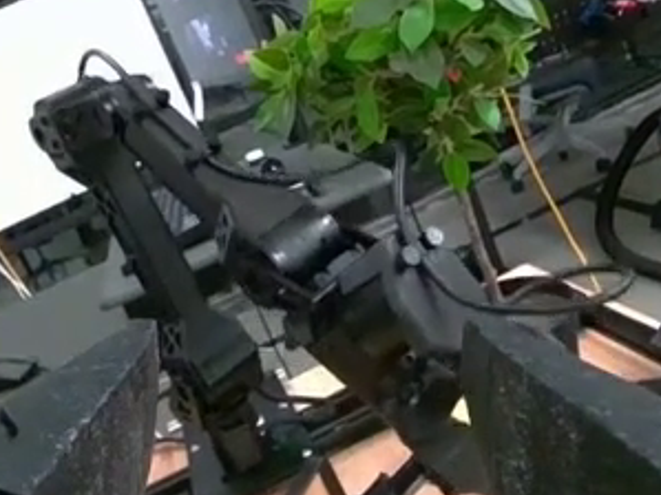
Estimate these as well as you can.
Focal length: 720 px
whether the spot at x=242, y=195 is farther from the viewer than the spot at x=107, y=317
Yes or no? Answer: No
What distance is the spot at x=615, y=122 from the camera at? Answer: 3.701 m
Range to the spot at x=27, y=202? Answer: 3.291 m
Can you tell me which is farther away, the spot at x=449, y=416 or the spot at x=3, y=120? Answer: The spot at x=3, y=120
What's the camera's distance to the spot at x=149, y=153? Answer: 0.537 m
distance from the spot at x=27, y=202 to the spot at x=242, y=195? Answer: 3.115 m
